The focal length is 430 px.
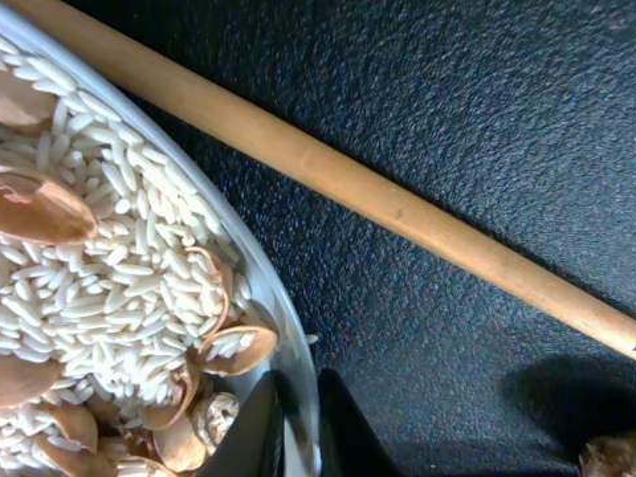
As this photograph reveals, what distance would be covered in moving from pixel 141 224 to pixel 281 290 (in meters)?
0.029

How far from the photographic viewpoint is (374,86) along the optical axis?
0.245 feet

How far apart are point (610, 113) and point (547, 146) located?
12 mm

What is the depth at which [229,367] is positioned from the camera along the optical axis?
0.088 m

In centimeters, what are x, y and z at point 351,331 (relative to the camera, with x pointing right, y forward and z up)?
(0.8, 10.0, -2.2)

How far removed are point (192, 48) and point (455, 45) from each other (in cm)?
4.4

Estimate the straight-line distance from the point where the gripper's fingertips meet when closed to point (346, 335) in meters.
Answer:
0.016

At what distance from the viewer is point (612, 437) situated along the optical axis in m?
0.121

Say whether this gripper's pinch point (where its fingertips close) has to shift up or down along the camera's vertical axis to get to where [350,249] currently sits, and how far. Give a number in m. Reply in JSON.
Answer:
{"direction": "up", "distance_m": 0.032}

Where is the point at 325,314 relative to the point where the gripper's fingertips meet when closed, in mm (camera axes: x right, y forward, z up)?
(5, 2, 17)

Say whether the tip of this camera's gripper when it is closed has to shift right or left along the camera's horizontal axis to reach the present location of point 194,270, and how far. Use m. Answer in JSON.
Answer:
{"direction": "left", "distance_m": 0.020}

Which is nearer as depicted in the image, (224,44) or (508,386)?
(224,44)

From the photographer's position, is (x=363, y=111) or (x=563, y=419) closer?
(x=363, y=111)

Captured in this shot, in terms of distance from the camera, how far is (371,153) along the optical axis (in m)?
0.080

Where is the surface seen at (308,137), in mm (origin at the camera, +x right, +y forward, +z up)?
(-2, 78, 18)

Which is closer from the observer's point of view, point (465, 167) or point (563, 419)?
point (465, 167)

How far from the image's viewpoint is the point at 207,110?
0.072m

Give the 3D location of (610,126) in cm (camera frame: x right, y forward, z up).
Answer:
(5.3, 8.0, 2.1)

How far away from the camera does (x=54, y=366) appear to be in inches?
3.29

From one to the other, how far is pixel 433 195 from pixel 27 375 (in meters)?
0.087

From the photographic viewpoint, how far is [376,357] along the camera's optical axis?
0.344 ft

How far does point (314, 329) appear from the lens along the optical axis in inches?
3.89

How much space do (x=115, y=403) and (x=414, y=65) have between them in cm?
8.9

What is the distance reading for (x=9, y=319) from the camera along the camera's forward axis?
0.078 meters

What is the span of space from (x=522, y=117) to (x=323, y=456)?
0.069 meters
